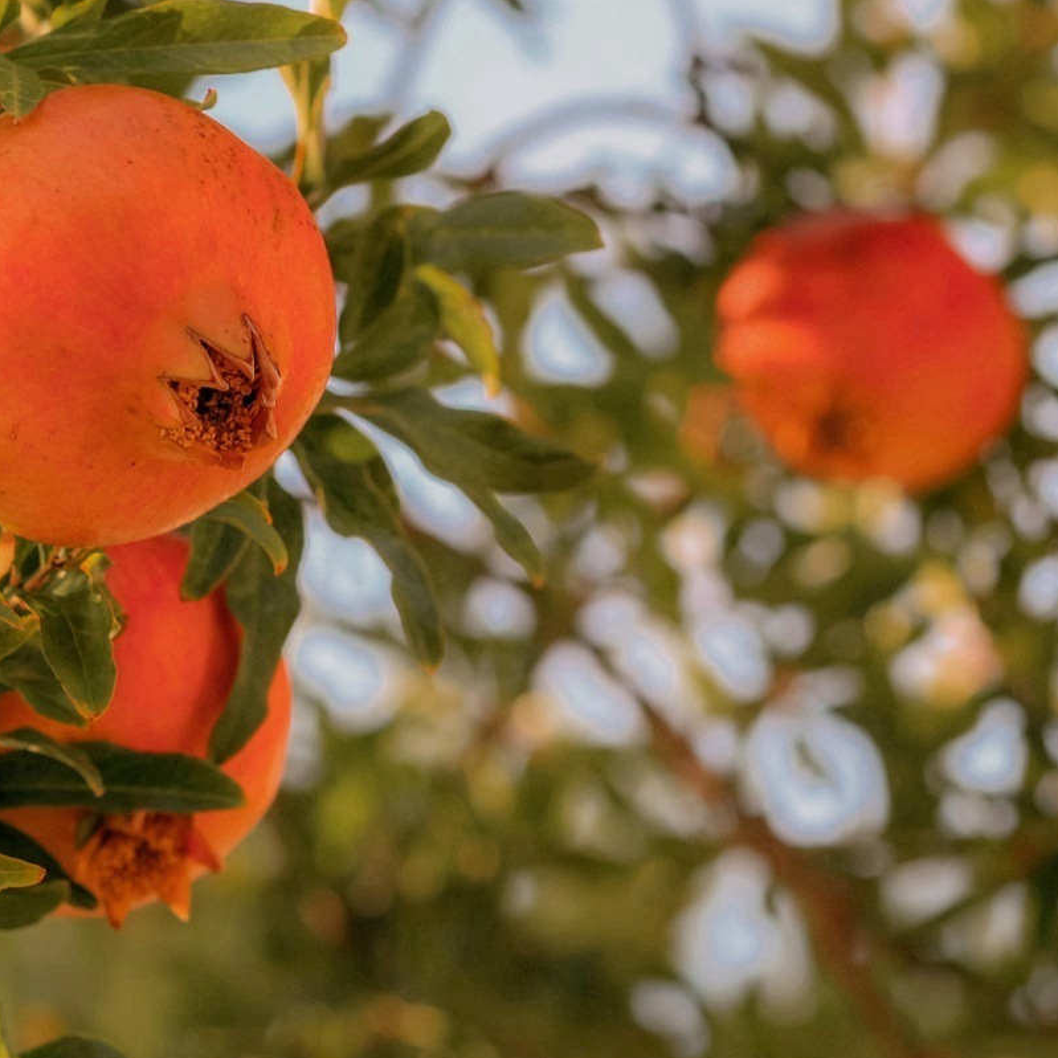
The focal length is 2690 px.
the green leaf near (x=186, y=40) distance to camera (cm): 52
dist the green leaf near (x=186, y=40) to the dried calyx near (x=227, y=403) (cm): 8
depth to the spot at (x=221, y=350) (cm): 48
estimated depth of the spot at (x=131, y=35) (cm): 52
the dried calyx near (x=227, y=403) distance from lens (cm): 49
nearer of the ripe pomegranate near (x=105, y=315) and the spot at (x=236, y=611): ripe pomegranate near (x=105, y=315)
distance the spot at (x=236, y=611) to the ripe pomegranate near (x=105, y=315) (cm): 12
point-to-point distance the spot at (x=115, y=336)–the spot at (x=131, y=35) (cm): 7
